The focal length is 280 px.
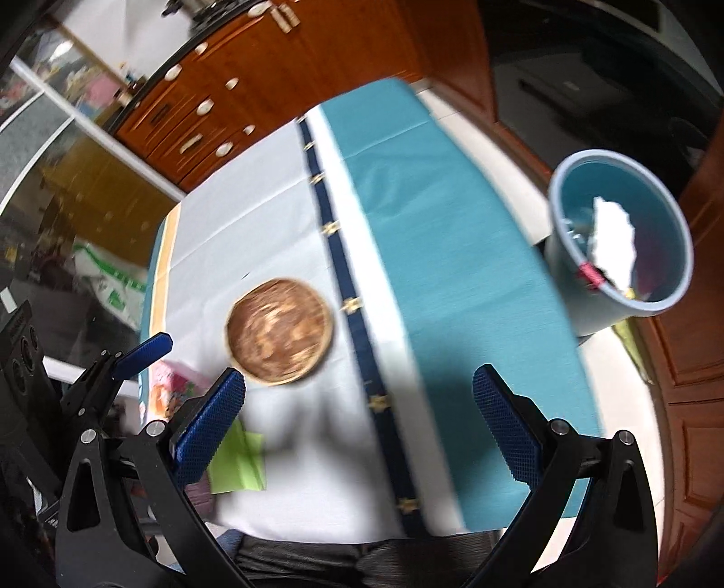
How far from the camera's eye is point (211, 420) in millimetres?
79

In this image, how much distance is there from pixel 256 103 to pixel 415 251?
1086 millimetres

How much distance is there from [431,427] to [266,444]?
15.9 cm

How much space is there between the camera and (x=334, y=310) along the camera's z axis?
25.5 cm

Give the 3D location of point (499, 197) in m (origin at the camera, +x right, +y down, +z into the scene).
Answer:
(0.133, -0.089, 0.229)

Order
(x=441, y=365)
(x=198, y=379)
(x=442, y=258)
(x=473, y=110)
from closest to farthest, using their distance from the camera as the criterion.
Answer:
(x=441, y=365) < (x=442, y=258) < (x=198, y=379) < (x=473, y=110)

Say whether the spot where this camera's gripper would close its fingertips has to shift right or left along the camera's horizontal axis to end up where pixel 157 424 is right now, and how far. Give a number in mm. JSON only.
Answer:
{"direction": "left", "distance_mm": 66}

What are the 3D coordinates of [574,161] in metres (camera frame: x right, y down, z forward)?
(0.288, -0.174, 0.256)

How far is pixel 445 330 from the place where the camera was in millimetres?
210

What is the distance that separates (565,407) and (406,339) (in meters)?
0.143

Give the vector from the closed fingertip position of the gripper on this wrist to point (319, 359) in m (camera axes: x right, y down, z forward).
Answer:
(-0.036, 0.024, 0.113)

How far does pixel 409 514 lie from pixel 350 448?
76mm

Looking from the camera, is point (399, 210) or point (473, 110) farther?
point (473, 110)

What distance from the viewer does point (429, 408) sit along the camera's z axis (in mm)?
194

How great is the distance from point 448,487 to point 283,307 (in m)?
0.221

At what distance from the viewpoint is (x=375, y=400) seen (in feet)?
0.694

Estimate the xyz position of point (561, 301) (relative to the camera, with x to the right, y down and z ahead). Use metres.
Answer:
(0.162, 0.008, 0.180)

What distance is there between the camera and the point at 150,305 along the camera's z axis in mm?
411

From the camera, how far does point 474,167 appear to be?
0.251m

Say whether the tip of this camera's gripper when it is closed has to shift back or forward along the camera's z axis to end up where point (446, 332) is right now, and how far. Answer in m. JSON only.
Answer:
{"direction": "forward", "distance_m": 0.080}

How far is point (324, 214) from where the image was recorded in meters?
0.303

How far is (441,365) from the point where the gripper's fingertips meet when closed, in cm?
9.8

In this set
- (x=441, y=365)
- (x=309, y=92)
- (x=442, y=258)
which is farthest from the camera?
(x=309, y=92)

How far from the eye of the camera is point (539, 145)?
1.858ft

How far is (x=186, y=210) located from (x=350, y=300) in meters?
0.444

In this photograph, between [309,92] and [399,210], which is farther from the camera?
[309,92]

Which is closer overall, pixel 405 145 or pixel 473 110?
pixel 405 145
